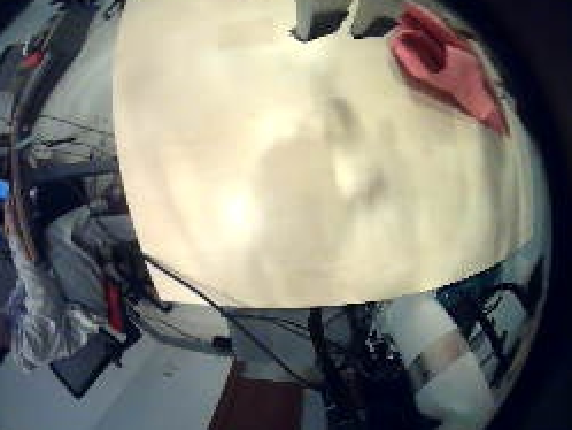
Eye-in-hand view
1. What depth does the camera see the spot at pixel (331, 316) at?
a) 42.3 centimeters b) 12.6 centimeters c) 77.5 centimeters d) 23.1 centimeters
a) 42.3 centimeters
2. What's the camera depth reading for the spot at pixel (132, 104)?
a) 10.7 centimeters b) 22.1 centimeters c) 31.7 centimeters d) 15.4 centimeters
d) 15.4 centimeters
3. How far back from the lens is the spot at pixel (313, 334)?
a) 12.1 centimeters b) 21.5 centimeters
b) 21.5 centimeters
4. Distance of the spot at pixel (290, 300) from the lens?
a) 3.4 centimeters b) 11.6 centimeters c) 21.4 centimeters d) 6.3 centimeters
c) 21.4 centimeters
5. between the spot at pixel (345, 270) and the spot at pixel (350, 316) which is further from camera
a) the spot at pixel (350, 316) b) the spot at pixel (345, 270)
a) the spot at pixel (350, 316)
